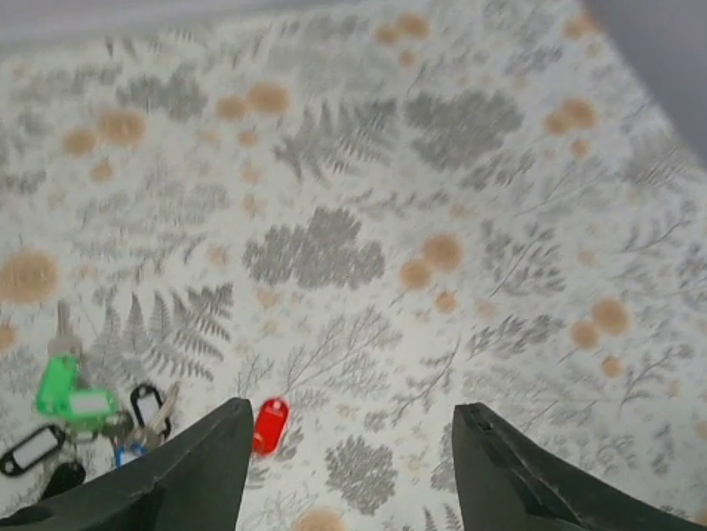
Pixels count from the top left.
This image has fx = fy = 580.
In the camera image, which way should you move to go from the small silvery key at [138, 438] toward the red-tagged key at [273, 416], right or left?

right

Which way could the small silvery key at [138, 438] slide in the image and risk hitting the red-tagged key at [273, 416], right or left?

right

